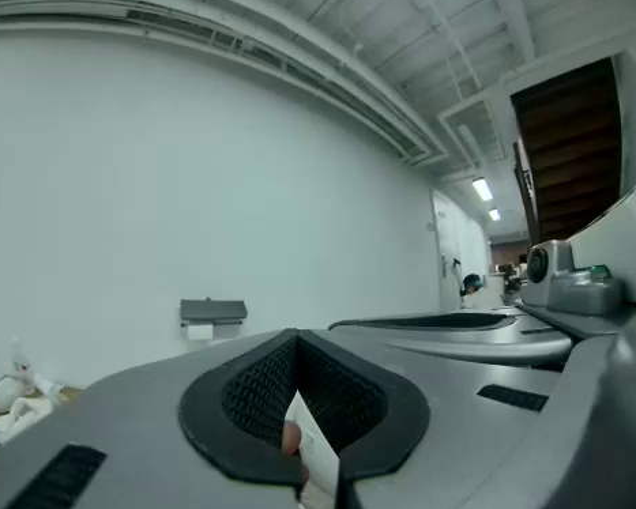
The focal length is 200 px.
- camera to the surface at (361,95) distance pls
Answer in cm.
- 130.4 cm
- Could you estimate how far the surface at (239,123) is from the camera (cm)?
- 100.0 cm
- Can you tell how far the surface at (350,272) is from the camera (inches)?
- 58.0 in
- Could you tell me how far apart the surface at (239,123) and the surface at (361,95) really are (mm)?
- 973 mm
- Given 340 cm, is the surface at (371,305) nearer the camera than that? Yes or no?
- Yes
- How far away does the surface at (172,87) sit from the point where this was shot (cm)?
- 73.6 cm
